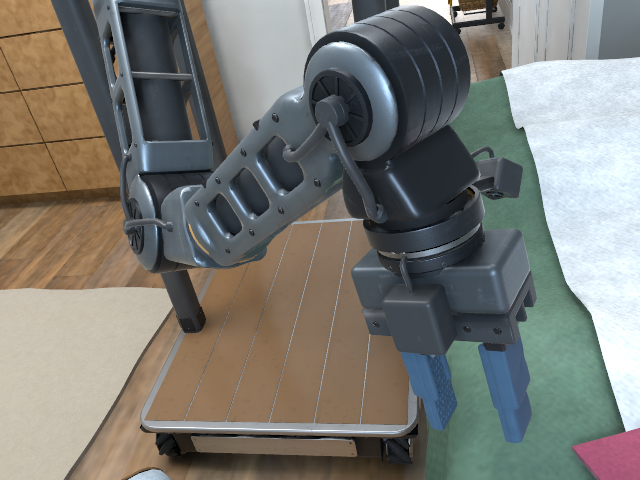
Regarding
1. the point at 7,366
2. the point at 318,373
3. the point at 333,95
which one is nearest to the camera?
the point at 333,95

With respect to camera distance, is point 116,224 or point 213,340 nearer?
point 213,340

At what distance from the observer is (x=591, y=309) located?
1.669 feet

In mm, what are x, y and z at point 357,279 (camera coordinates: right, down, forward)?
(23, 24, 352)

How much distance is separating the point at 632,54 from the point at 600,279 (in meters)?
1.985

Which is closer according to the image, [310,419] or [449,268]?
[449,268]

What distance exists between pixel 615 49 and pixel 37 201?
96.68 inches

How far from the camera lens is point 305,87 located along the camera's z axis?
0.995ft

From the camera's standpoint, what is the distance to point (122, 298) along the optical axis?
1764 millimetres

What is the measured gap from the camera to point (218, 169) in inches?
16.34

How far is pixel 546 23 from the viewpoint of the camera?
5.794 feet

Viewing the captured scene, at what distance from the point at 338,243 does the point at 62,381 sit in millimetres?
821

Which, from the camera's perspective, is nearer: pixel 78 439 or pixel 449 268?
pixel 449 268

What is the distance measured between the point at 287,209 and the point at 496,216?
0.427 meters

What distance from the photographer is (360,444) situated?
1.100 meters

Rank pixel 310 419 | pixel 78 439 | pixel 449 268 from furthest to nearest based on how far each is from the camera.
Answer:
1. pixel 78 439
2. pixel 310 419
3. pixel 449 268

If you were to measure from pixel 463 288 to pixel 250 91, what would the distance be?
231.8cm

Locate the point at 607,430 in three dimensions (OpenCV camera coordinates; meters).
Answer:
(0.212, 0.141, 0.421)

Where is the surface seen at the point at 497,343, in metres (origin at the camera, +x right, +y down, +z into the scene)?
(0.100, 0.058, 0.320)

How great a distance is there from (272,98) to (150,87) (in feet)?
6.388

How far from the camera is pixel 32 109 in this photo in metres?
2.147

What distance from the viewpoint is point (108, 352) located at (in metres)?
1.566

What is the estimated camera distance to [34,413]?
1424 millimetres
